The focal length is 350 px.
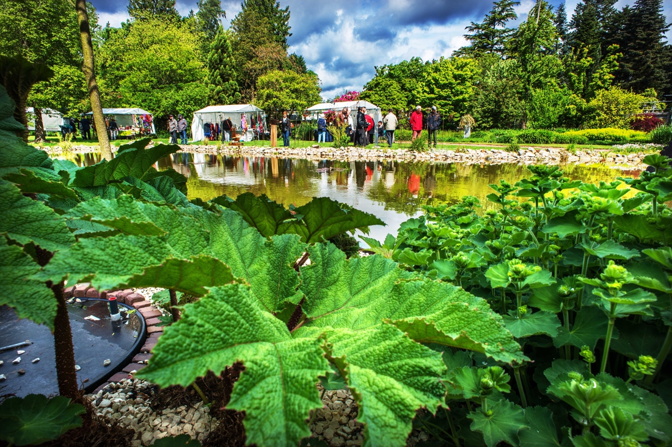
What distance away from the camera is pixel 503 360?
760mm

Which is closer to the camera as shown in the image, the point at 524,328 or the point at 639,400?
the point at 639,400

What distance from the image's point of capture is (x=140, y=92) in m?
35.6

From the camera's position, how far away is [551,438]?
941mm

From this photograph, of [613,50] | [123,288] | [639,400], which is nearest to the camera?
[123,288]

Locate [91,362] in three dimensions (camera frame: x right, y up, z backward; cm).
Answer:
(-144, -82, -208)

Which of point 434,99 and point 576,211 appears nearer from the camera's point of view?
point 576,211

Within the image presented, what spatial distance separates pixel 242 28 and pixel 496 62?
36290 millimetres

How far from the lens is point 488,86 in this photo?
32375 millimetres

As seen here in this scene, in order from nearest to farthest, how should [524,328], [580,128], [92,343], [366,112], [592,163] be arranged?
[524,328] < [92,343] < [592,163] < [366,112] < [580,128]

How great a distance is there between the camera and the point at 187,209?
1.01 meters

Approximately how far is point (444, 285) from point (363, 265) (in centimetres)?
25

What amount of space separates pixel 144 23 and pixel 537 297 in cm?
5187

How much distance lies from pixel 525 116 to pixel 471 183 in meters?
29.3

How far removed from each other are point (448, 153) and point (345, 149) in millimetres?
4770

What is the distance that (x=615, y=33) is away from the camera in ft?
158

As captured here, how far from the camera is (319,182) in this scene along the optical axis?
27.3 feet

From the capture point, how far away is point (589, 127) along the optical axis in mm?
31891

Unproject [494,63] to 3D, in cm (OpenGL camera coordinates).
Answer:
(1805, 1829, -4016)

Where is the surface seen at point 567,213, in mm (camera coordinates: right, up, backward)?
(919, 41, -1402)

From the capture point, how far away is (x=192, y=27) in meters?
52.6

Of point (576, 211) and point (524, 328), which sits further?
point (576, 211)

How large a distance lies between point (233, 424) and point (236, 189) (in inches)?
238
